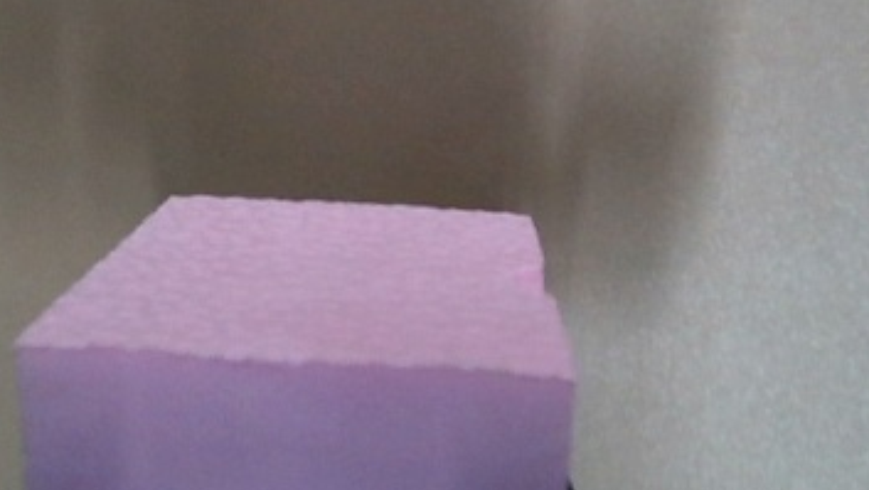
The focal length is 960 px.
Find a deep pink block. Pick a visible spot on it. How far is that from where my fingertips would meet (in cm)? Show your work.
Where the fingertips would meet: pixel (334, 484), depth ~ 16.4 cm
Deep pink block: pixel (296, 407), depth ~ 9.9 cm
Ahead = object depth - fingertip depth = 9.9 - 16.4 = -6.5 cm
Right of the fingertips ~ 0.0 cm
Down from the fingertips ~ -3.3 cm
Distance = sqrt(ahead**2 + right**2 + down**2) = sqrt((-6.5)**2 + 0.0**2 + (-3.3)**2) = 7.3 cm
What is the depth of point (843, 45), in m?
0.16
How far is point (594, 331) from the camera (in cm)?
17.6
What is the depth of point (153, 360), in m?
0.10
